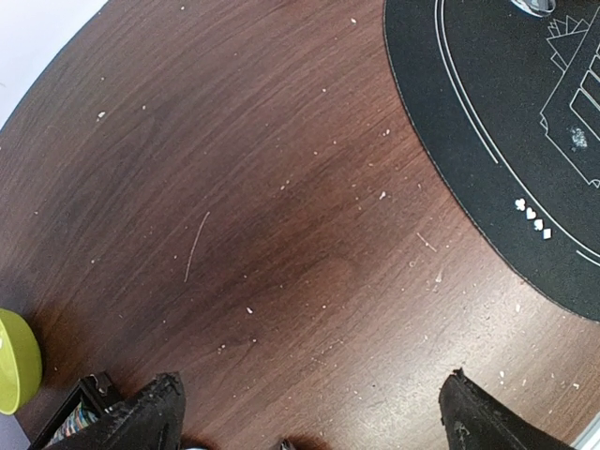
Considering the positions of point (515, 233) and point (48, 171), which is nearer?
point (515, 233)

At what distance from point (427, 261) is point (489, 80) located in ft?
0.522

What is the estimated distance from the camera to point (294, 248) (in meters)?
0.214

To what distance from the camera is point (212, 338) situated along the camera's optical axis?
21.3 cm

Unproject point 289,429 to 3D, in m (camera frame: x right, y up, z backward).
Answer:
(-0.015, -0.143, -0.201)

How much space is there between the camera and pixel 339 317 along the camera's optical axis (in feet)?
0.674

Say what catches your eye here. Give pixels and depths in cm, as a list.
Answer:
- counter (235, 187): 22.3 cm

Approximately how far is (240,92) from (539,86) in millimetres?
256

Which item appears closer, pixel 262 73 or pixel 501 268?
pixel 501 268

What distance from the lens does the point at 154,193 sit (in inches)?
9.07

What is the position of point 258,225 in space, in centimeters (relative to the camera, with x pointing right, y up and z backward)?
(-3.5, 0.6, -21.8)

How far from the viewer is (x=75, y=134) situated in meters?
0.250

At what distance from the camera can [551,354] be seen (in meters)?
0.183

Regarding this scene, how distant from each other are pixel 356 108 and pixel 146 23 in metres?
0.250

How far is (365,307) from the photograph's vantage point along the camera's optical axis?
0.204 metres

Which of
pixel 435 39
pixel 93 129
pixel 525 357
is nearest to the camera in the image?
pixel 525 357

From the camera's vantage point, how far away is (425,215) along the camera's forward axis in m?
0.206

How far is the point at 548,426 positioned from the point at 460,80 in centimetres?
29.4
